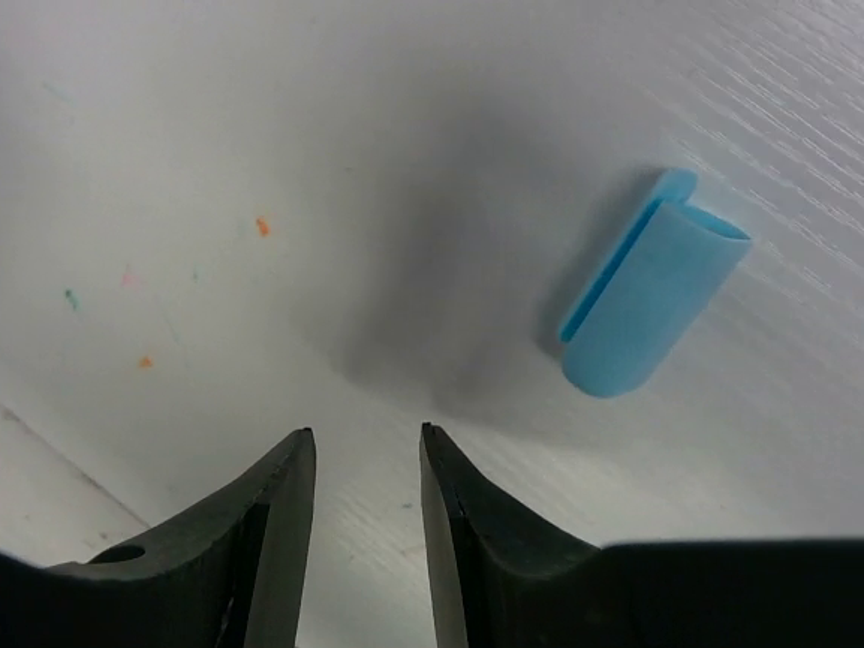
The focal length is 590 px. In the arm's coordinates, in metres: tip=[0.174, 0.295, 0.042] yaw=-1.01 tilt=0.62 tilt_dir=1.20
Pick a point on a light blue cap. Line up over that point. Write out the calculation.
Light blue cap: at (676, 255)
Going straight down, the gripper lands at: (390, 413)
Offset right in the picture: about 0.064 m
Offset up in the picture: about 0.049 m
Picture right, in the arm's axes = (cos(yaw), sin(yaw)) = (cos(-1.01), sin(-1.01)) = (0.532, -0.847)
Picture up, in the arm's axes = (-sin(yaw), cos(yaw)) = (0.847, 0.532)
Move = offset right * picture right + offset up * picture up = 0.064 * (0.532, -0.847) + 0.049 * (0.847, 0.532) = (0.076, -0.028) m
Goal = tip + move = (0.174, 0.295) + (0.076, -0.028) = (0.250, 0.267) m
Length of the move = sqrt(0.076^2 + (-0.028)^2) = 0.081 m
Lined up already (within 0.02 m)? 0.081 >= 0.02, so no
